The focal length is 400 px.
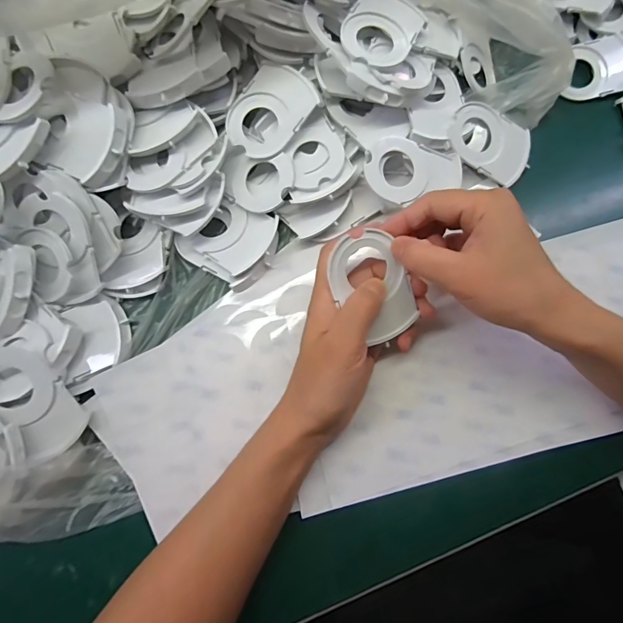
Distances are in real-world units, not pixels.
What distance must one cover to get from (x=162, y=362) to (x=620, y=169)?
0.41 metres

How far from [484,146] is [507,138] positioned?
0.82 inches

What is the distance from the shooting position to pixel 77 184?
296 millimetres

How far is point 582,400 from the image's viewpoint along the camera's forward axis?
27.9 centimetres

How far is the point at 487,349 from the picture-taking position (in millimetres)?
295

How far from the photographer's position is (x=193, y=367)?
1.047ft

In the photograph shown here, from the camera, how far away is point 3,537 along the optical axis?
0.28 meters

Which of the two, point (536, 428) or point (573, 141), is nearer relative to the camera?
point (536, 428)

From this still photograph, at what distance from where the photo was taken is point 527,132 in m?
0.31

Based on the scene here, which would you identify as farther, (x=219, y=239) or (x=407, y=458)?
(x=219, y=239)

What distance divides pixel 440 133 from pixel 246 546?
1.039ft

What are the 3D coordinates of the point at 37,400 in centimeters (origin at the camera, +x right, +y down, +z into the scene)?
(-18.1, 5.7, 30.4)

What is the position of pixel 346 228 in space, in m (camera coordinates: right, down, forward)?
(0.030, -0.070, 0.324)

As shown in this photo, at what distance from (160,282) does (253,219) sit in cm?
8.6

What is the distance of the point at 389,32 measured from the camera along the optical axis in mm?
283

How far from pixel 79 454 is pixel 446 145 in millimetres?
355

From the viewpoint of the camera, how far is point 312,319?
0.26m

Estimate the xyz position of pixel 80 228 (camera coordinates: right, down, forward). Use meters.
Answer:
(-0.163, -0.062, 0.303)

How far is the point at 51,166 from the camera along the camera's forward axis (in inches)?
11.71

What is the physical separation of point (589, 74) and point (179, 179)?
38.2 centimetres
